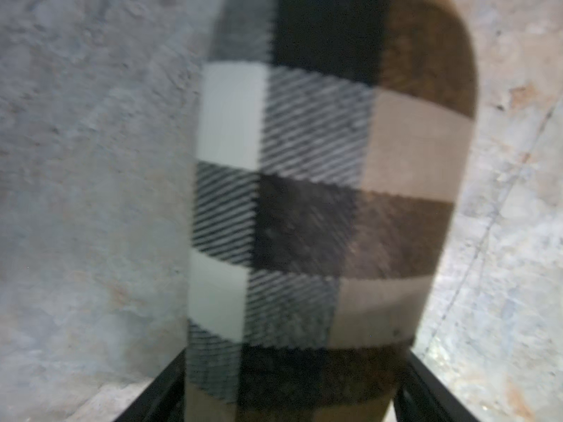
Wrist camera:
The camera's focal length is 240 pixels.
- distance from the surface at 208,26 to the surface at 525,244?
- 12.9 centimetres
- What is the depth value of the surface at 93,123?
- 8.0 centimetres
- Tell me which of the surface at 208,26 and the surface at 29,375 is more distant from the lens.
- the surface at 29,375
